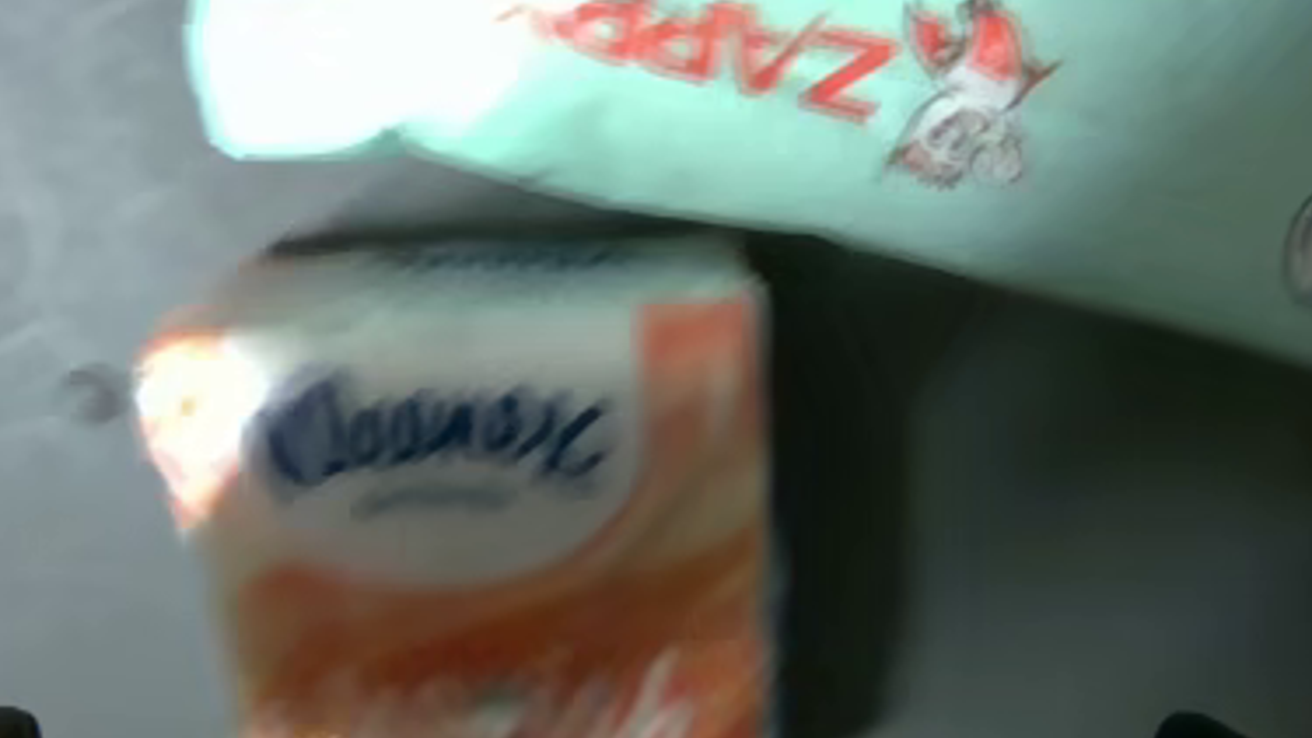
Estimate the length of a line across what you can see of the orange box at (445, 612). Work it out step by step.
Real size: about 4.8 cm
Opposite edges: (224, 625), (765, 594)
Size in pixels = sqrt((765 - 224)^2 + (625 - 594)^2) = 542 px
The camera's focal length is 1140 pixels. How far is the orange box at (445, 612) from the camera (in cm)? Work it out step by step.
Depth = focal length * real size / size in pixels = 1140 * 4.8 / 542 = 10.1 cm
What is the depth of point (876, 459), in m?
0.131
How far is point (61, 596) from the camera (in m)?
0.138
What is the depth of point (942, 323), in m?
0.126
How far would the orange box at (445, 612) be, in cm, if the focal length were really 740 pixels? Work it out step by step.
Depth = focal length * real size / size in pixels = 740 * 4.8 / 542 = 6.6 cm
